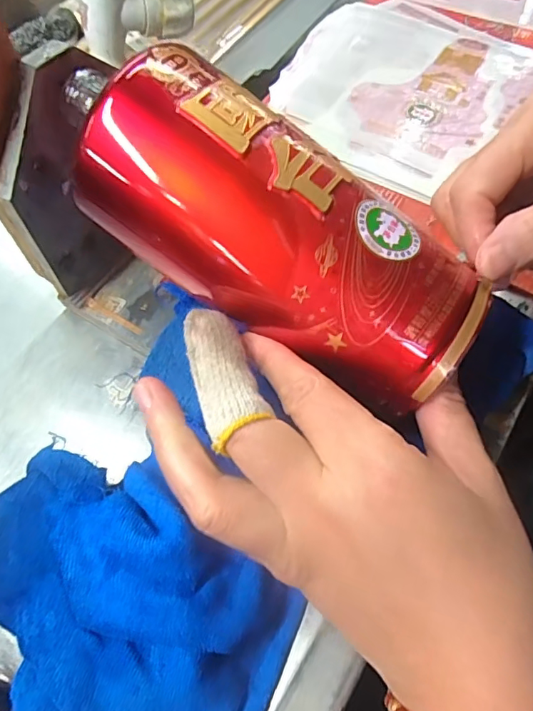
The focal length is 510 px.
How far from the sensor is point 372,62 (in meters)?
0.391

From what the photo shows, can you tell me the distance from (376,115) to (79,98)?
222mm

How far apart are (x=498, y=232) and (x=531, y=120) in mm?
47

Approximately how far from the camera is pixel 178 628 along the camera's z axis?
0.189 m

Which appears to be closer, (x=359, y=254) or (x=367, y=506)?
(x=367, y=506)

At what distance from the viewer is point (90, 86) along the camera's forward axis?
22.1cm

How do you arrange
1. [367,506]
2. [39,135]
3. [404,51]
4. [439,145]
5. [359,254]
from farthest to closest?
1. [404,51]
2. [439,145]
3. [39,135]
4. [359,254]
5. [367,506]

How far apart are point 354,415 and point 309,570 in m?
0.055

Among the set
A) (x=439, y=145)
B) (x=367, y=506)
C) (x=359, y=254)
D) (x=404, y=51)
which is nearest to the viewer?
(x=367, y=506)

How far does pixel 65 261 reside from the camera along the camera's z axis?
27.2 cm

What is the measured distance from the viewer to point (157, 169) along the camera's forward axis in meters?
0.205

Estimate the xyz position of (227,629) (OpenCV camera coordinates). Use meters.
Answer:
(-0.015, 0.107, 0.199)

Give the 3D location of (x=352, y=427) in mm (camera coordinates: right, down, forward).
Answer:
(29, 24, 169)

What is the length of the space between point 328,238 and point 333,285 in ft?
0.056

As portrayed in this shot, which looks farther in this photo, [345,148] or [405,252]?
[345,148]

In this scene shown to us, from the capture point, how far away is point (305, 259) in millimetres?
188

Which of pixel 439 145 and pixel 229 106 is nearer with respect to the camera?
pixel 229 106

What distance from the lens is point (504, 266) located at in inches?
8.10

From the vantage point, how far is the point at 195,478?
170mm

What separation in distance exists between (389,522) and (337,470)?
0.072 feet

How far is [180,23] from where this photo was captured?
0.375 m

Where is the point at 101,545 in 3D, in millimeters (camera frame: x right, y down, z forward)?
(-67, 77, 206)
